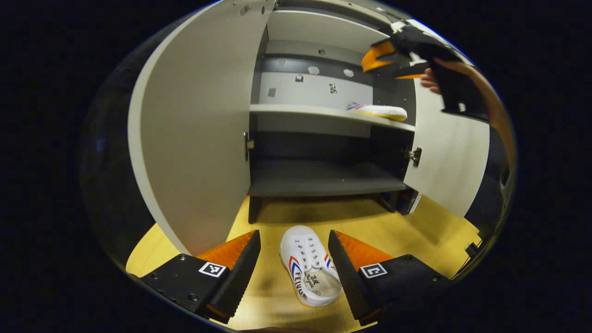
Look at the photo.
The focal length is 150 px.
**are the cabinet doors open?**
Yes, both doors are swung open.

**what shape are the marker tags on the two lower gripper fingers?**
roughly square

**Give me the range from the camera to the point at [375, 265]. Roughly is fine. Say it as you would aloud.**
sixty-three millimetres

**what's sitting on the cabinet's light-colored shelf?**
a shoe with a yellowish sole

